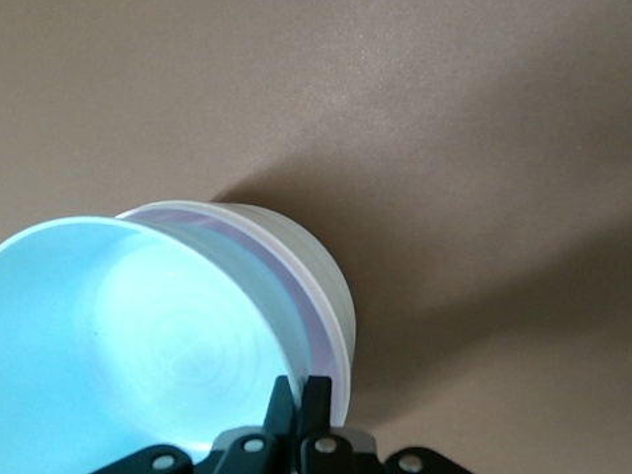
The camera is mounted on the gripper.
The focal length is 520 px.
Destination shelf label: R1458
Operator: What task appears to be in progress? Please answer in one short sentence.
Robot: The gripper appears to be grasping the rim of one or more nested round containers.
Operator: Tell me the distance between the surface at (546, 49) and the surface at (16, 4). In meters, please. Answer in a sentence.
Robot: The surface at (16, 4) lies at a distance from the surface at (546, 49) of about 0.24 meters.
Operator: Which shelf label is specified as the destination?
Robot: Shelf label R1458
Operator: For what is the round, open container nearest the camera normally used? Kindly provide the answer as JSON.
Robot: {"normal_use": "holding food, drink or other contents"}
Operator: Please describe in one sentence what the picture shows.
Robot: The picture shows a light blue round container nested in a pale lilac or white one, with black gripper fingers at the rim and a plain brownish surface behind them.
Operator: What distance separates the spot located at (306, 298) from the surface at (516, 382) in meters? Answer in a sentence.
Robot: The vector from the spot located at (306, 298) to the surface at (516, 382) has a length of 0.09 meters.
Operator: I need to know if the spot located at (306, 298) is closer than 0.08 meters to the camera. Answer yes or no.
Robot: no
